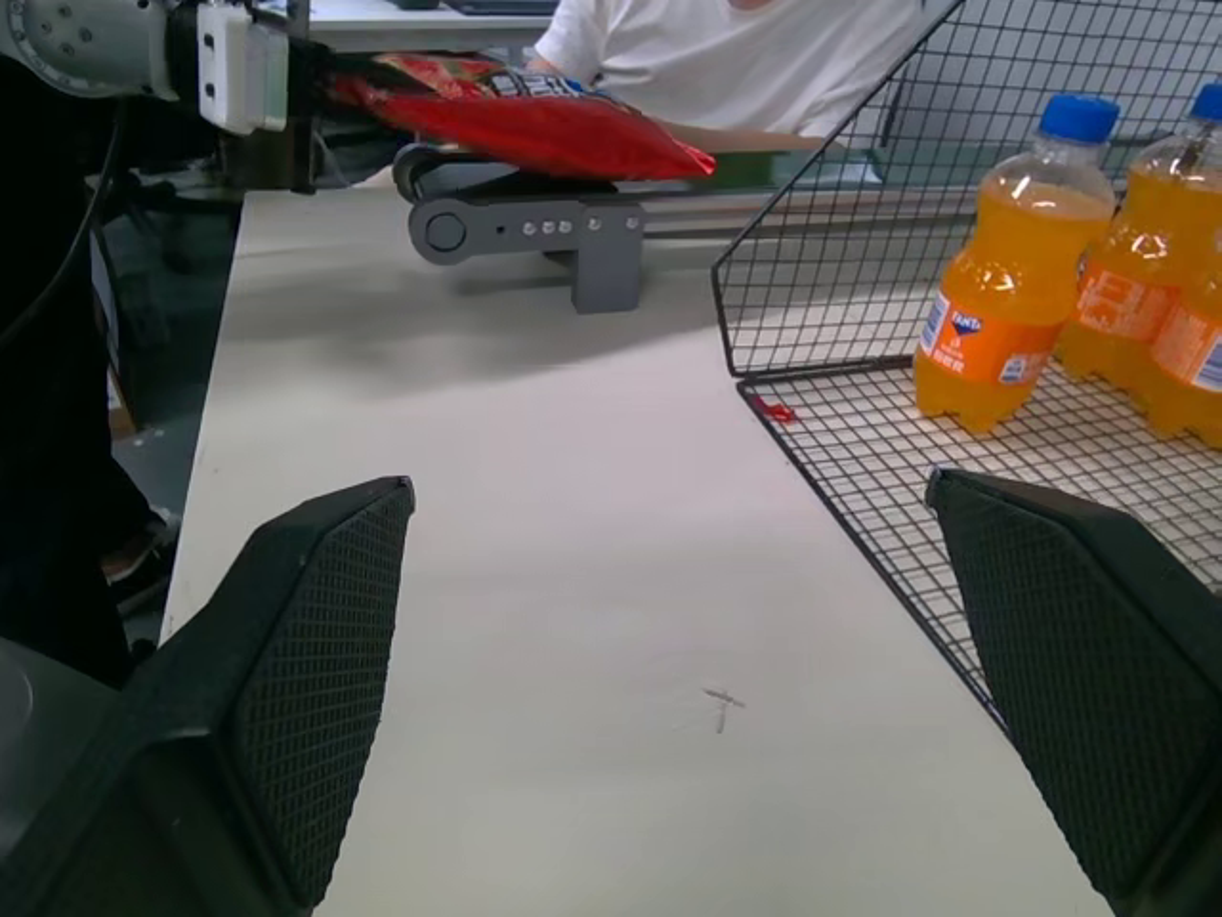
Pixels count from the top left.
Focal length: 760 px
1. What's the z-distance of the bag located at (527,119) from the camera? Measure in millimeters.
Depth: 413 mm.
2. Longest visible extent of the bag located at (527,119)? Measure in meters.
Best guess, 0.204 m.
